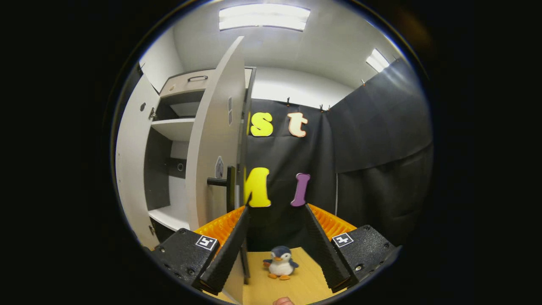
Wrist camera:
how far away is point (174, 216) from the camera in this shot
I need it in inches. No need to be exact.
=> 18 inches
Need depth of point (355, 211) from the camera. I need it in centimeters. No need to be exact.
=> 71 centimeters
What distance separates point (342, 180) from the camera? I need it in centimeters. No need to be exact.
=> 86 centimeters
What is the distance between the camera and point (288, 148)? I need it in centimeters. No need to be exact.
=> 87 centimeters
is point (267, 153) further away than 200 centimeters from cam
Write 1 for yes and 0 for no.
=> 0
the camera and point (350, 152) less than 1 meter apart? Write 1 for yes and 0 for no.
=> 1
